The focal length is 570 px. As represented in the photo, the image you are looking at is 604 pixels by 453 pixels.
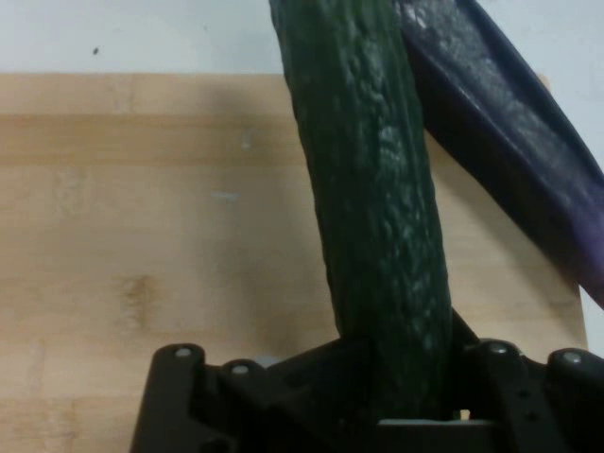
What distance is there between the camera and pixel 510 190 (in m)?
0.23

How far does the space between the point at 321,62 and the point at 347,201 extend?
0.117 ft

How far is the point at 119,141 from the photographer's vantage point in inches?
9.45

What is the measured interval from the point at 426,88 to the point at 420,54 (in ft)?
0.05

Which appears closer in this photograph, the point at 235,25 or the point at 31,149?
the point at 31,149

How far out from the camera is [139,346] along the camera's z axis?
22.1cm

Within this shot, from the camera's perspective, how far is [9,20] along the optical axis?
274mm

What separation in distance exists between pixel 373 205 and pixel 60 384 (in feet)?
0.47

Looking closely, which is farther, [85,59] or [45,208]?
[85,59]

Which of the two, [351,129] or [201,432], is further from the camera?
[351,129]

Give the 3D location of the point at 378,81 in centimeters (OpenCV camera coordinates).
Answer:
(1.9, -3.6, 14.3)

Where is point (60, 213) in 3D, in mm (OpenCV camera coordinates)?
(-97, -5, 231)

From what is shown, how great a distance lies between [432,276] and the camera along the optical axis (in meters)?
0.15

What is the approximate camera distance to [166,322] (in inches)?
8.81

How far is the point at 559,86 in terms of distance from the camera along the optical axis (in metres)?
0.29

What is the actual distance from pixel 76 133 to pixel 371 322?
0.16 metres

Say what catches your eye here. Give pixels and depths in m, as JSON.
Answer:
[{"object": "cucumber", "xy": [377, 209], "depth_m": 0.146}, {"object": "board", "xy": [142, 237], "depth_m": 0.231}, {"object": "eggplant", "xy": [509, 124], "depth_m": 0.226}]

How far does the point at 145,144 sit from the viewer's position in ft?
0.79
